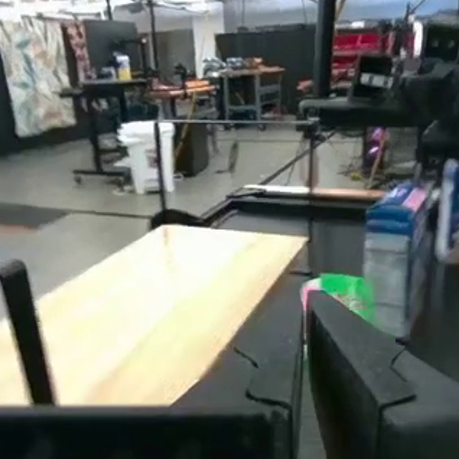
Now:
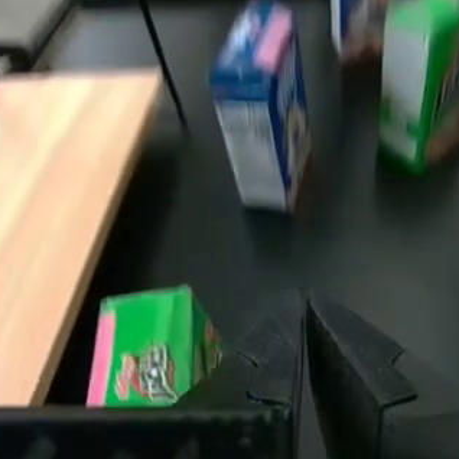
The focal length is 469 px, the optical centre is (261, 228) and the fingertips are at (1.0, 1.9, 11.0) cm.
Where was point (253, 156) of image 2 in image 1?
[387, 277]
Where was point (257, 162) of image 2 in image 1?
[390, 283]
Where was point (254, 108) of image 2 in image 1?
[397, 240]
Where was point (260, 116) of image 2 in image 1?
[400, 247]
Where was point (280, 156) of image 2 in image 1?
[408, 284]
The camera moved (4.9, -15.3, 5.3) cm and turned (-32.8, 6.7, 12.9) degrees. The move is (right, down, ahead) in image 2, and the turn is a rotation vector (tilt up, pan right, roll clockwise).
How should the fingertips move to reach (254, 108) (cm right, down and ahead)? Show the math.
Match in image 1: (397, 240)
Lens distortion: small
With the camera's turn undone = (397, 240) rotated by (32.8, -6.7, -12.9) degrees = (323, -83)
Parallax in y = -83 - 108 = -191 px
Pixels from centre = -83 - 228 = -311 px
Depth = (focal length * move down - pixels from centre * move ahead) / parallax = (469 * (-15.3) - (-311) * 5.3) / (-191) = (-7175.7 - (-1648.3)) / (-191) = -5527.4 / (-191) = 28.9 cm
Right of the camera = (x - centre x) * depth / focal length = (254 - 261) * 28.9 / 469 = -0.4 cm
Down from the camera = (y - centre y) * depth / focal length = (108 - 228) * 28.9 / 469 = -7.4 cm
Offset = (right, down, depth) - fingertips = (-0.4, -7.4, 28.9) - (1.0, 1.9, 11.0) = (-1.4, -9.3, 17.9) cm
Is that point where the fingertips would close? no
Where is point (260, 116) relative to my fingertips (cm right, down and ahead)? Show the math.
Match in image 1: (400, 247)
Lens distortion: small
With the camera's turn undone = (400, 247) rotated by (32.8, -6.7, -12.9) degrees = (327, -75)
Parallax in y = -75 - 116 = -191 px
Pixels from centre = -75 - 228 = -303 px
Depth = (focal length * move down - pixels from centre * move ahead) / parallax = (469 * (-15.3) - (-303) * 5.3) / (-191) = (-7175.7 - (-1605.9)) / (-191) = -5569.8 / (-191) = 29.2 cm
Right of the camera = (x - centre x) * depth / focal length = (260 - 261) * 29.2 / 469 = -0.1 cm
Down from the camera = (y - centre y) * depth / focal length = (116 - 228) * 29.2 / 469 = -7.0 cm
Offset = (right, down, depth) - fingertips = (-0.1, -7.0, 29.2) - (1.0, 1.9, 11.0) = (-1.1, -8.9, 18.2) cm
Is that point where the fingertips would close? no
